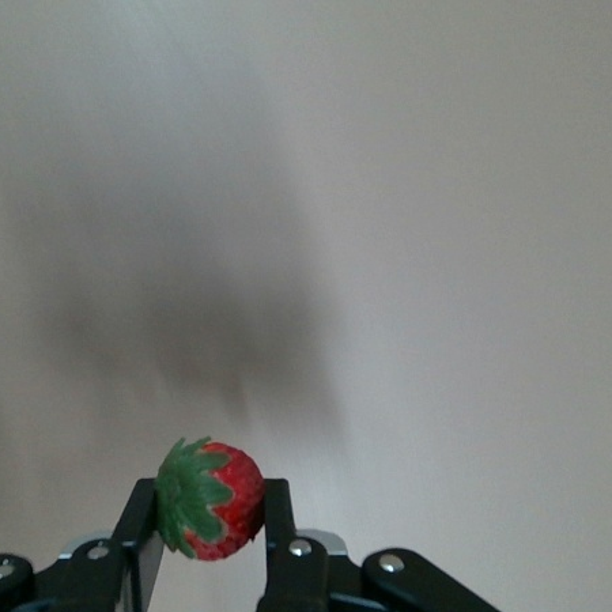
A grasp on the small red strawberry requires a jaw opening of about 0.03 m.
